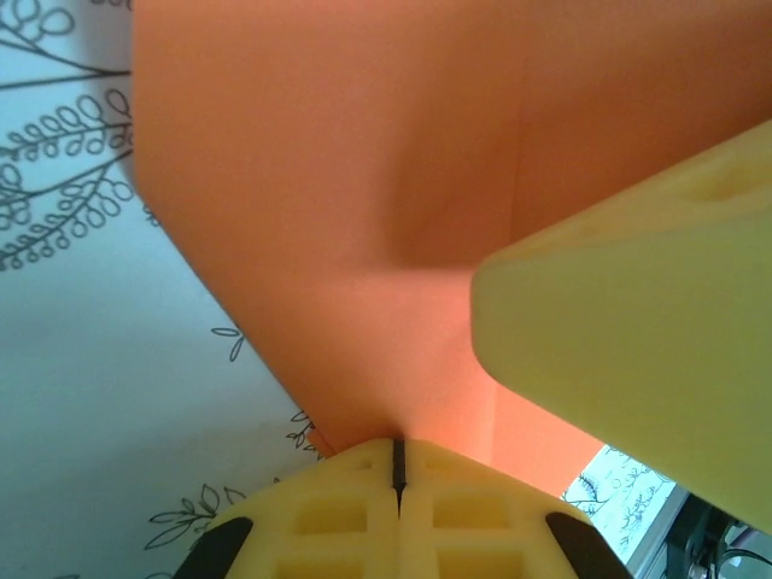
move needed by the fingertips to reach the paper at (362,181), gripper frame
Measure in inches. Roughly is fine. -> 0in to the left, 2in up and 0in forward.
